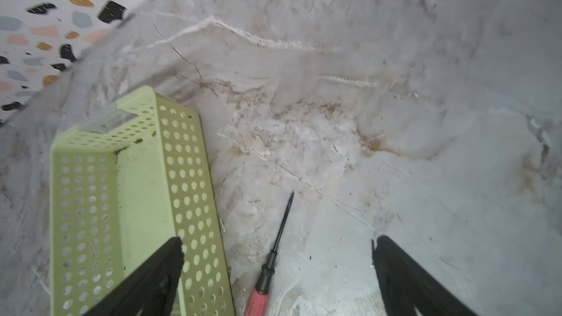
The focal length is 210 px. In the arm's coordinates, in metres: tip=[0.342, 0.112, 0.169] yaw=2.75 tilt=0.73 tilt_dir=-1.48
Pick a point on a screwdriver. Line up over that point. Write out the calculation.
Screwdriver: pixel (260, 294)
Where the gripper would land: (328, 198)
Offset right in the image ≈ -0.076 m
Offset up in the image ≈ -0.099 m
Image right, in the arm's axes = (cos(yaw), sin(yaw)) = (cos(2.75), sin(2.75)) = (-0.924, 0.382)
Image up, in the arm's axes = (-sin(yaw), cos(yaw)) = (-0.382, -0.924)
Move = offset right · image right + offset up · image up = -0.076 · (-0.924, 0.382) + (-0.099) · (-0.382, -0.924) = (0.108, 0.062) m
Target = tip + move = (0.342, 0.112) + (0.108, 0.062) = (0.450, 0.174) m
Length of the move = √(0.108² + 0.062²) = 0.125 m
Already lined up (within 0.02 m)? 0.125 ≥ 0.02, so no
